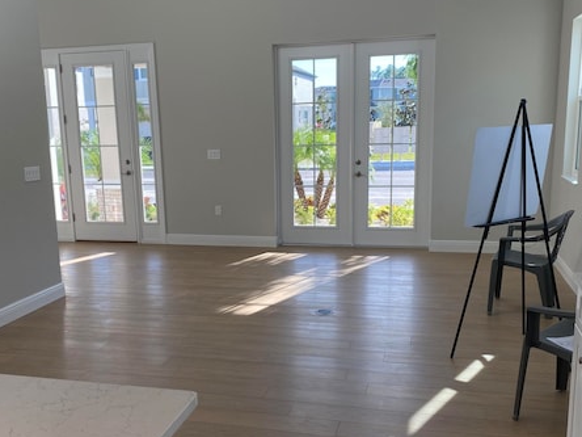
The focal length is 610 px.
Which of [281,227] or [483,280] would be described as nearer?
[483,280]

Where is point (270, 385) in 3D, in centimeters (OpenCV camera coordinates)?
(-12, 95, 341)

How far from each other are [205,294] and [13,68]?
237cm

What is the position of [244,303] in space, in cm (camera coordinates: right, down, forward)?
(-39, 71, 504)

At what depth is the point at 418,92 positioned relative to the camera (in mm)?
6850

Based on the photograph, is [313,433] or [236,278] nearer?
[313,433]

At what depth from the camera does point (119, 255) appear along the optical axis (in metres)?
7.07

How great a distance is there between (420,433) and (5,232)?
3389mm

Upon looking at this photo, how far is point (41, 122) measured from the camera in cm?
493

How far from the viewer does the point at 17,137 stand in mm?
4683

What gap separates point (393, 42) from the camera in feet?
22.4

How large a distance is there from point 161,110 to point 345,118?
2.23 metres

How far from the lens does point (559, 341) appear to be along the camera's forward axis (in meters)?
2.80

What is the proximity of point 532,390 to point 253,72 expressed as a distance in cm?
494

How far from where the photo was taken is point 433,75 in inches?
266

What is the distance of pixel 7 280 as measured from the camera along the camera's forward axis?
4.60 m

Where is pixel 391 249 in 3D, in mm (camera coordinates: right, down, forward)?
(1157, 369, 7080)

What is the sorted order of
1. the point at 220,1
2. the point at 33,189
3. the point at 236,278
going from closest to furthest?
the point at 33,189
the point at 236,278
the point at 220,1

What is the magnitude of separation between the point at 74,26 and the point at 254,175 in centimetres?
288

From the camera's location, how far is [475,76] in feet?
21.7

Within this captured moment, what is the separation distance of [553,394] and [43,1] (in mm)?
7102

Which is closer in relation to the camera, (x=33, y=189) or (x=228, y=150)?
(x=33, y=189)

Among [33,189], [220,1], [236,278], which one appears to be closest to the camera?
[33,189]
